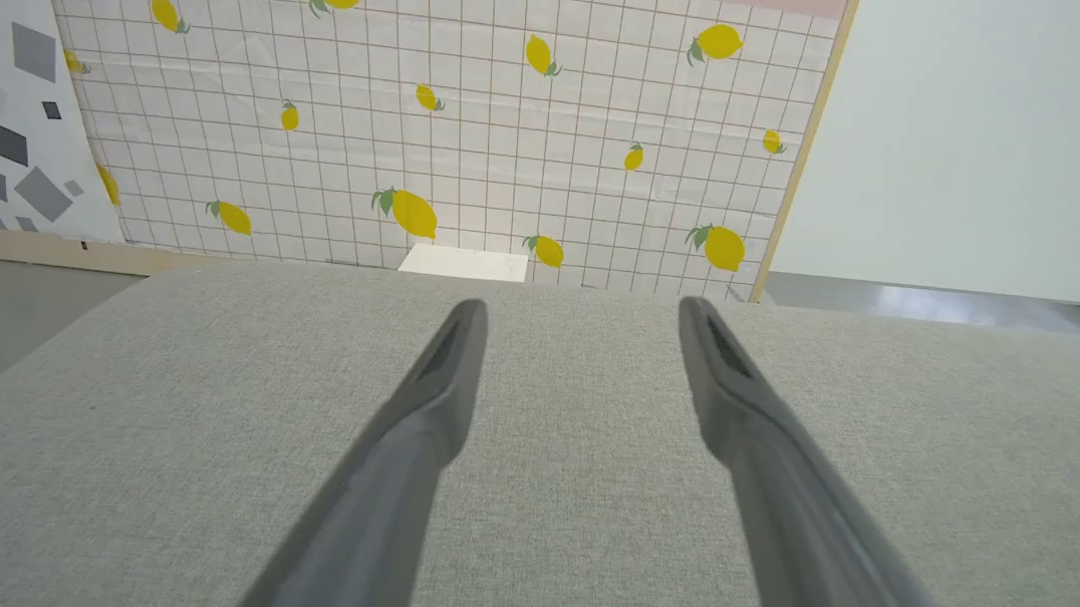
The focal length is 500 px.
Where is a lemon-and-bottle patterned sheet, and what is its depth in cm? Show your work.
Position in the image: (356, 104)
Endpoints: (76, 82), (794, 153)
Size in pixels = sqrt((794 - 76)**2 + (153 - 82)**2) = 722 px
Actual size ~ 123.9 cm
Distance from the camera = focal length * actual size / size in pixels = 500 * 123.9 / 722 = 85.8 cm
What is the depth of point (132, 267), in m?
0.986
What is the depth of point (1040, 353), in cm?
42.2
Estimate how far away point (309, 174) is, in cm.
88.8
